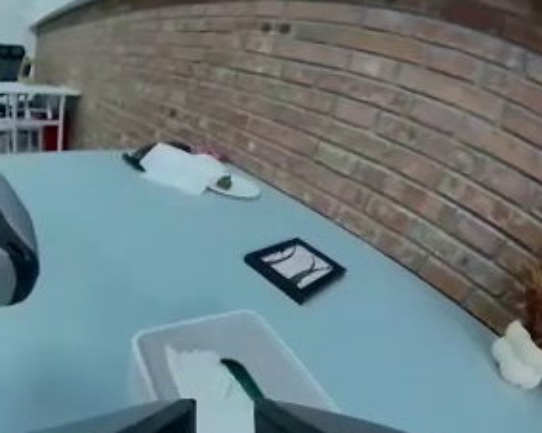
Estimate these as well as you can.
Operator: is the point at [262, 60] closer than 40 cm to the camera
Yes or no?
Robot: No.
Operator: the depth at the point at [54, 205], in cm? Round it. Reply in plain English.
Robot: Around 41 cm.
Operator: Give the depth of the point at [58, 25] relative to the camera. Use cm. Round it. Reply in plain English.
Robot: About 225 cm from the camera.
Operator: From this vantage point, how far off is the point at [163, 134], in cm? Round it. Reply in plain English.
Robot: It's roughly 120 cm from the lens.
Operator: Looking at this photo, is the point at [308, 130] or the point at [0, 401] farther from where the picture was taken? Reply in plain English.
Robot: The point at [308, 130] is the more distant one.
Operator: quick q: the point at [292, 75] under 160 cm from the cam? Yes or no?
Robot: Yes.
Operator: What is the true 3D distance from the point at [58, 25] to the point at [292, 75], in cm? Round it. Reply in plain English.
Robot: Looks like 306 cm.
